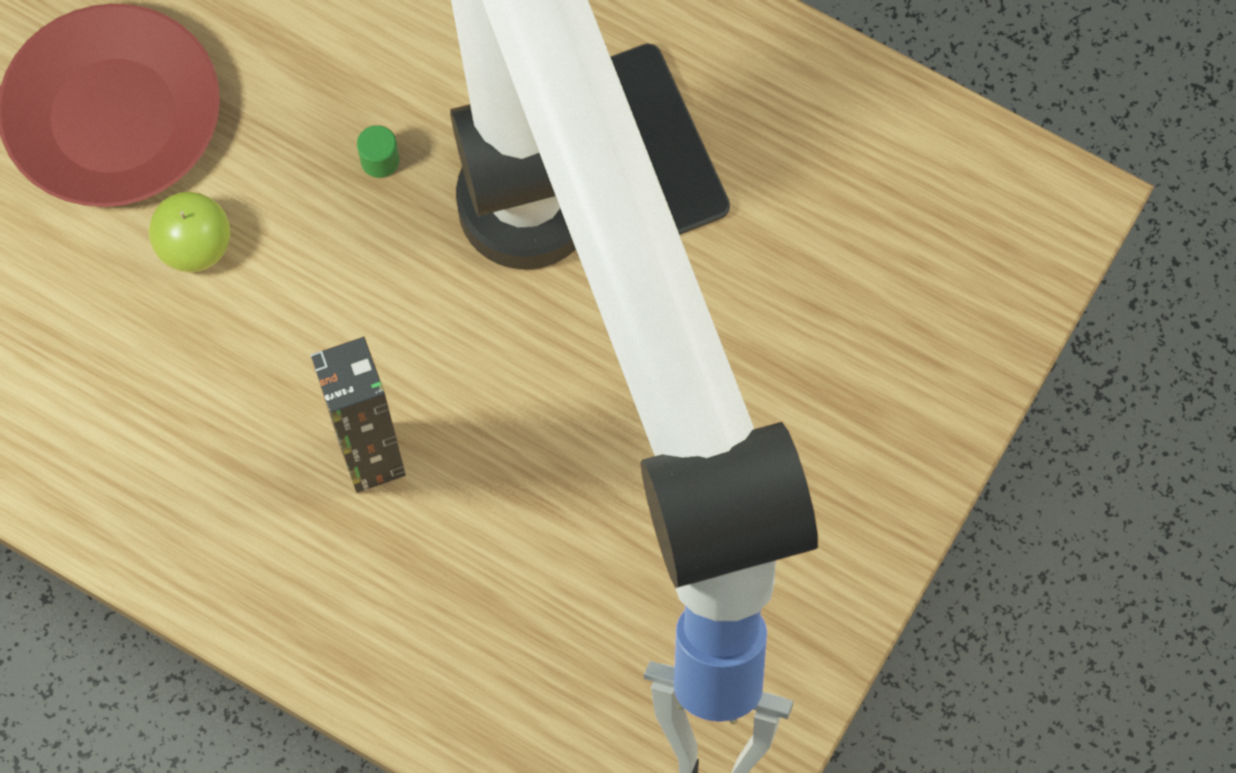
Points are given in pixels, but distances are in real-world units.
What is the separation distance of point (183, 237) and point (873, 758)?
2.964 ft

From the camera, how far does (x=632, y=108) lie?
209.5 cm

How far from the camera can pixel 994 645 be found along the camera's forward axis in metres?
2.595

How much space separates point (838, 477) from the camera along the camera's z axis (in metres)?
2.009

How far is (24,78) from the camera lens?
82.40 inches

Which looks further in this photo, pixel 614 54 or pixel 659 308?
pixel 614 54

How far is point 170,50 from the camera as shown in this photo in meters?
2.105

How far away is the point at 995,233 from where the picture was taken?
207.1 centimetres

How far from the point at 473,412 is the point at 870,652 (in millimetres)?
340

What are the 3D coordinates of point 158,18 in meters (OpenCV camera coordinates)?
(-0.351, -0.281, 2.102)

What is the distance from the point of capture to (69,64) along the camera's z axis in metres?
2.108

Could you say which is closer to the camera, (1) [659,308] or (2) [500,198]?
(1) [659,308]

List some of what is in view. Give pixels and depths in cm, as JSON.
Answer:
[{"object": "cylinder", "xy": [378, 151], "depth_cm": 205.6}, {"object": "plate", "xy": [108, 104], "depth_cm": 210.1}]

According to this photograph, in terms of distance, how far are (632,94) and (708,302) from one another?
176 mm

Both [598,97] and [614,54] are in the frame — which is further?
[614,54]

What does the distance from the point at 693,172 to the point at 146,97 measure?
42.3cm

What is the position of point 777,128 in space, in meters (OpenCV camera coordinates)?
(0.122, -0.197, 2.099)

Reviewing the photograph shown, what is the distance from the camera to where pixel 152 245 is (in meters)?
2.033
